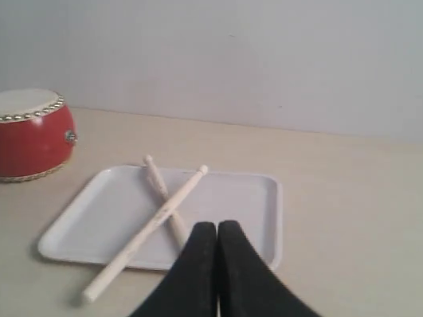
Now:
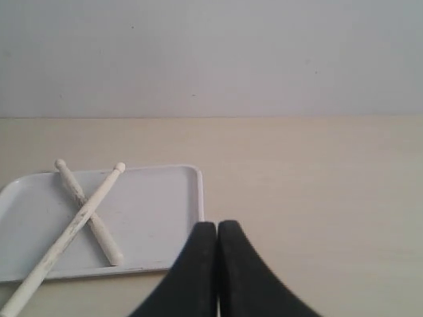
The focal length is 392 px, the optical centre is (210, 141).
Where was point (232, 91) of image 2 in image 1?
[322, 106]
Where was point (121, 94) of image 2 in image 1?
[209, 99]
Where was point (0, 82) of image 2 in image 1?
[102, 77]
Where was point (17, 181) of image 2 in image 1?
[109, 170]
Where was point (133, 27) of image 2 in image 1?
[230, 35]
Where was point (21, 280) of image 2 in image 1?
[104, 264]
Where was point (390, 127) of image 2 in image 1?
out of view
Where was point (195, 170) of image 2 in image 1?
[275, 182]
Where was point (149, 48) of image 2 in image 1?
[242, 56]
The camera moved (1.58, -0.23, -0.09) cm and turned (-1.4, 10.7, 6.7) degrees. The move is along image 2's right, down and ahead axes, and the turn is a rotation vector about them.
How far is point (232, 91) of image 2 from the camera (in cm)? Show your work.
In image 1: (322, 106)
Lens distortion: small
Without the rotation = (322, 106) rotated by (1.4, -10.7, -6.7) degrees = (241, 89)
Parallax in x = 241 - 232 = 9 px, too small to triangulate
Depth ≈ 67.6 cm
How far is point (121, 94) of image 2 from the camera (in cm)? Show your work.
In image 1: (209, 99)
Lens distortion: small
Without the rotation = (209, 99) rotated by (1.4, -10.7, -6.7) degrees = (129, 93)
Parallax in x = 129 - 121 = 8 px, too small to triangulate
Depth ≈ 70.5 cm
